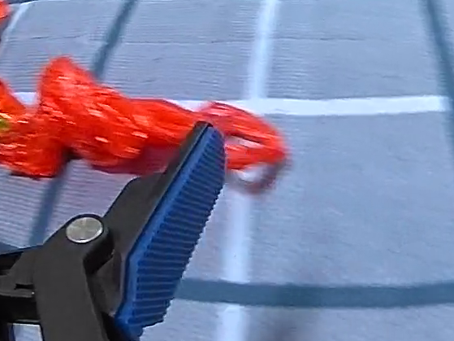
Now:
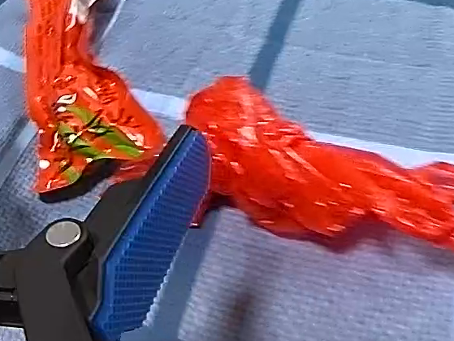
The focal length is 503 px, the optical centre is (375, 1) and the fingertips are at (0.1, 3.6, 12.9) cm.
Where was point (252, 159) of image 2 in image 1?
[74, 111]
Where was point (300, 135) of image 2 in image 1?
[113, 95]
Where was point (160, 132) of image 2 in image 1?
[29, 113]
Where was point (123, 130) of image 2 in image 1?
[5, 117]
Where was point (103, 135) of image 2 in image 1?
out of view
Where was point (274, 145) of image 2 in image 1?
[90, 100]
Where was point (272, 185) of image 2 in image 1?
[88, 126]
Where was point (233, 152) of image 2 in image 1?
[64, 109]
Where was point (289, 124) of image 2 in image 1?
[106, 88]
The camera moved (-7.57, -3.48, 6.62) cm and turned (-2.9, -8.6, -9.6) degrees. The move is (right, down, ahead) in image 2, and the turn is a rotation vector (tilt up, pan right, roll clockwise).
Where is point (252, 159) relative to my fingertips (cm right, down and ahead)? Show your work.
In image 1: (74, 111)
Lens distortion: noticeable, but triangulation still works here
Corrected for the turn = (74, 111) rotated by (2.9, 8.6, 9.6) degrees = (160, 36)
Disparity in y = 36 - 159 = -123 px
Pixels from centre = 36 - 1 = 35 px
Depth = (focal length × move down - pixels from centre × move ahead) / disparity = (503 × (-3.48) - 35 × 6.62) / (-123) = (-1750.44 - 231.7) / (-123) = -1982.14 / (-123) = 16.1 cm
Right of the camera ≈ -4.2 cm
Down from the camera ≈ 5.3 cm
Offset = (right, down, depth) - fingertips = (-4.2, 5.3, 16.1) - (0.1, 3.6, 12.9) = (-4.3, 1.7, 3.2) cm
If I closed now, would that point be between the fingertips? no
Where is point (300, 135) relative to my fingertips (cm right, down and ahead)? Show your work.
In image 1: (113, 95)
Lens distortion: noticeable, but triangulation still works here
Corrected for the turn = (113, 95) rotated by (2.9, 8.6, 9.6) degrees = (195, 28)
Disparity in y = 28 - 135 = -107 px
Pixels from centre = 28 - 1 = 27 px
Depth = (focal length × move down - pixels from centre × move ahead) / disparity = (503 × (-3.48) - 27 × 6.62) / (-107) = (-1750.44 - 178.74) / (-107) = -1929.18 / (-107) = 18.0 cm
Right of the camera ≈ -2.8 cm
Down from the camera ≈ 4.9 cm
Offset = (right, down, depth) - fingertips = (-2.8, 4.9, 18.0) - (0.1, 3.6, 12.9) = (-2.9, 1.3, 5.1) cm
If I closed now, would that point be between the fingertips? no
